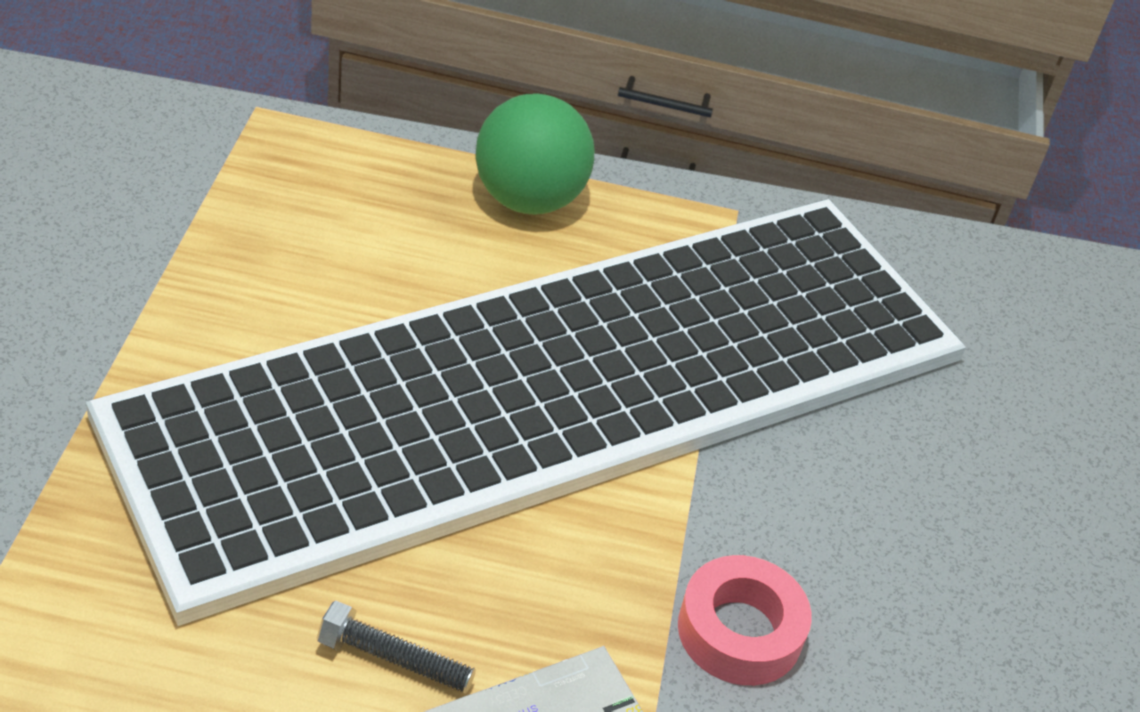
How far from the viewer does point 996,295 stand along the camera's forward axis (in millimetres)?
897

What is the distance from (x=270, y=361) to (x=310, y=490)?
0.274ft

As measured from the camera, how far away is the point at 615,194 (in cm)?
91.6

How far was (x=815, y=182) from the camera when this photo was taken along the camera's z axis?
6.481ft

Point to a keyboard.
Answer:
(501, 401)

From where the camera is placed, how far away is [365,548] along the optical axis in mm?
701

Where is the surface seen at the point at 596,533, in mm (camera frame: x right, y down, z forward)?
(12, 83, 739)

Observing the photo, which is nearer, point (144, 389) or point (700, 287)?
point (144, 389)

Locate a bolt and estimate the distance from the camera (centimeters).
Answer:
[390, 648], 66.5 centimeters

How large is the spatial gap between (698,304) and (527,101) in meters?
0.147

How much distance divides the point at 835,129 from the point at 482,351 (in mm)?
1066

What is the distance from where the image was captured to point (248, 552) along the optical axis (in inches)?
26.98

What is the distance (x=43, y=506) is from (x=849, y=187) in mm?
1418

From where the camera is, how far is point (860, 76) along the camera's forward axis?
1907 millimetres

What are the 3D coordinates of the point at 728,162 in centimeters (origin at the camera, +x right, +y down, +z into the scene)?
(19.9, -24.4, 198.2)

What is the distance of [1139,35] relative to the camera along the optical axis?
8.079 ft

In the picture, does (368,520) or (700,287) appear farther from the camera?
(700,287)

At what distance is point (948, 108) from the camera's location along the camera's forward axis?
188.4 centimetres

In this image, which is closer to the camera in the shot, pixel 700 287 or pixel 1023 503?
pixel 1023 503
